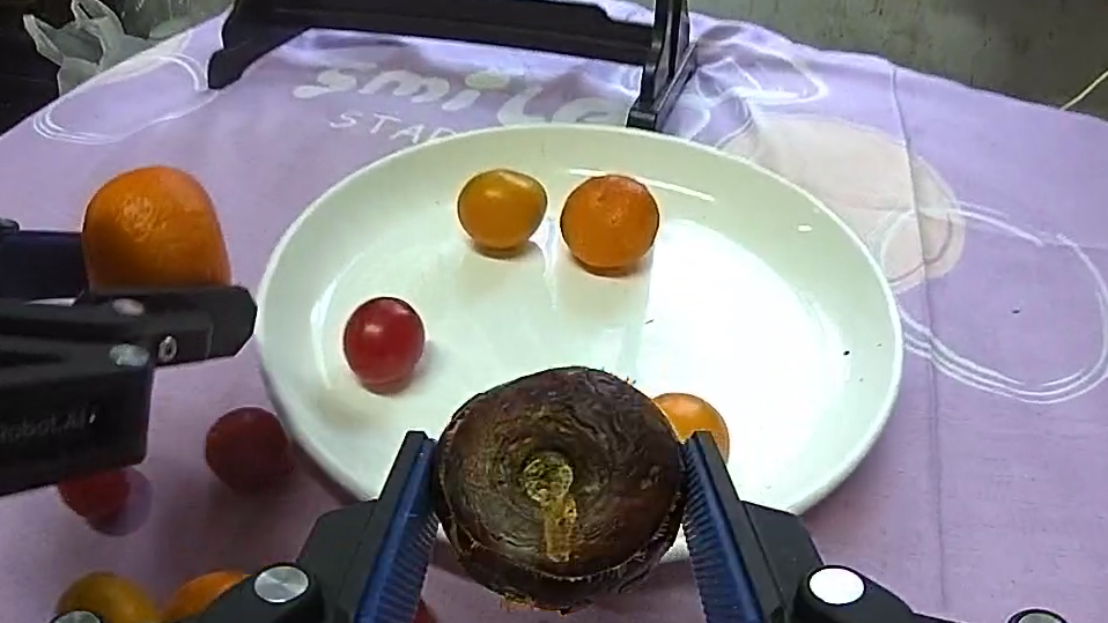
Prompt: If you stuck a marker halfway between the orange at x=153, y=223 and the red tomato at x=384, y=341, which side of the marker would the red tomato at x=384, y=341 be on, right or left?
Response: right

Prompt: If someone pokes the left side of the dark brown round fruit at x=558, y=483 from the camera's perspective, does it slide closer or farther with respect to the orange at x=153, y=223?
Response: farther

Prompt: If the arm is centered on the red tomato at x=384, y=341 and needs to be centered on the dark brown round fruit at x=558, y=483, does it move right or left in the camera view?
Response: right

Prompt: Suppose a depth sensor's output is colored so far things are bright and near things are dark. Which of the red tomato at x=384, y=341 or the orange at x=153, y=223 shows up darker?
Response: the orange

